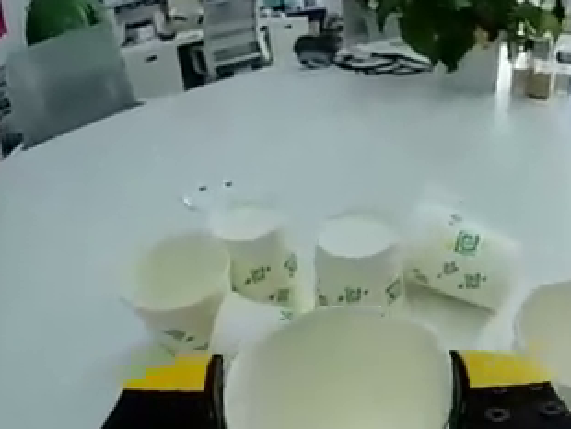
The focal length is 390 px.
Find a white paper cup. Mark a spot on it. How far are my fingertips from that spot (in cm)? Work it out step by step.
Where the fingertips would meet: pixel (324, 321), depth ~ 12.4 cm
White paper cup: pixel (356, 255), depth ~ 21.9 cm
Ahead = object depth - fingertip depth = 21.9 - 12.4 = 9.5 cm
Right of the fingertips ~ 1.7 cm
Down from the fingertips ~ -0.3 cm
Straight-line distance = sqrt(ahead**2 + right**2 + down**2) = sqrt(9.5**2 + 1.7**2 + (-0.3)**2) = 9.7 cm
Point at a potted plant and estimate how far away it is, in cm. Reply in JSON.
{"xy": [455, 15], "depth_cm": 66.7}
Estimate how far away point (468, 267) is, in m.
0.251
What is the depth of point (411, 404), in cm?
9.3
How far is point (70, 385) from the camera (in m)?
0.216
